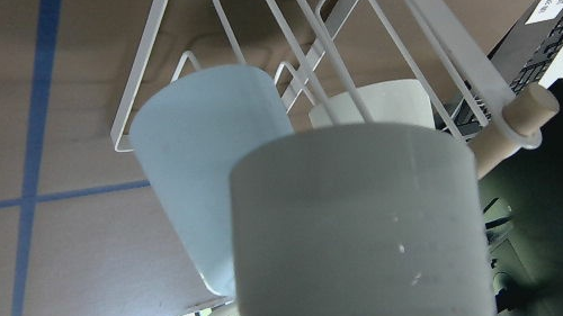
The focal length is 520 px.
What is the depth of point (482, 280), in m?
0.121
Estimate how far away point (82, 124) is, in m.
0.349
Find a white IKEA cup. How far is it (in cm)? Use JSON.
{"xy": [363, 263], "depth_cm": 10.5}
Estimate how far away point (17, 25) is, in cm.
26.9
